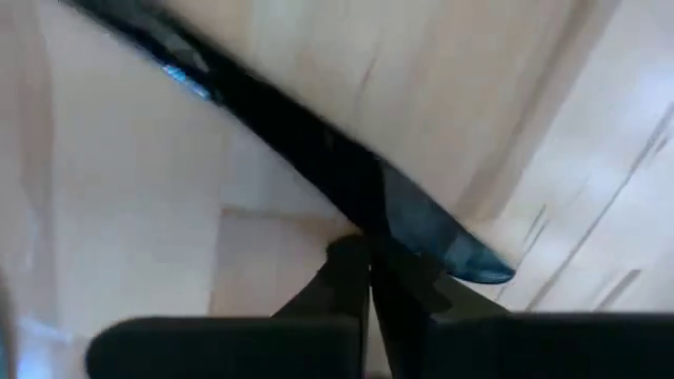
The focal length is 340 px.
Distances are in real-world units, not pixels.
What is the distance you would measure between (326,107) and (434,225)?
0.051 m

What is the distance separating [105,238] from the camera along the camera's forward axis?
0.086 m

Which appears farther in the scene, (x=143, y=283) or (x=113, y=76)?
(x=143, y=283)

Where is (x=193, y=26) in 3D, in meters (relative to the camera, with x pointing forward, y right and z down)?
(0.069, -0.029, -0.033)

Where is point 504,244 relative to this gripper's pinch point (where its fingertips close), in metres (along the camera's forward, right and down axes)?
(0.008, 0.048, 0.000)

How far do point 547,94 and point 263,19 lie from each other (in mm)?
77

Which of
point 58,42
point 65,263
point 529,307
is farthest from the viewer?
point 529,307

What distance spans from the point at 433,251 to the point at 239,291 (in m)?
0.063

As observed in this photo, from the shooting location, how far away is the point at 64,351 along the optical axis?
0.101 m

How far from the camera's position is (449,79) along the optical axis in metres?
0.085

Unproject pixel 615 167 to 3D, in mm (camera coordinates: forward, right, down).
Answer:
(111, 92, -8)

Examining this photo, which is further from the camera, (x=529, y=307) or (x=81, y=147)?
(x=529, y=307)

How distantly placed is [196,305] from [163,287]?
0.038ft

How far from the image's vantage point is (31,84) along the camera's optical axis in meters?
0.067

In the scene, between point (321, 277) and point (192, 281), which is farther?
point (192, 281)

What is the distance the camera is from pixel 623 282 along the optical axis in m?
0.144

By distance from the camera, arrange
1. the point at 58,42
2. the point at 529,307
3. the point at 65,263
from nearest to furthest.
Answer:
the point at 58,42 < the point at 65,263 < the point at 529,307

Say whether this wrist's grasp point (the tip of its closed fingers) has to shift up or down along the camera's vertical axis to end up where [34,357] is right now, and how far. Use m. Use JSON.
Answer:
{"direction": "down", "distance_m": 0.031}

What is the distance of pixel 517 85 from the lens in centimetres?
9.0

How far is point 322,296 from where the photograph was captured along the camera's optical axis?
0.063 metres

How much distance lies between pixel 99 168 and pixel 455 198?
0.095 metres

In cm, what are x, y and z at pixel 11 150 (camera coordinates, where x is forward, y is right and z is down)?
(7.2, -6.9, -0.9)

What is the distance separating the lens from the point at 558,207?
4.51 inches

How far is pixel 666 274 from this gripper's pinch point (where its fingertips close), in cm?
14.0

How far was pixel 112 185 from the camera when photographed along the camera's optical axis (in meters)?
0.080

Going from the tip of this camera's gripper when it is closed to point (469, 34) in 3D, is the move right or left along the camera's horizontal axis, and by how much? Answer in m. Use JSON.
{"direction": "right", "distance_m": 0.021}

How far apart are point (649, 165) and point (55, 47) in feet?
0.554
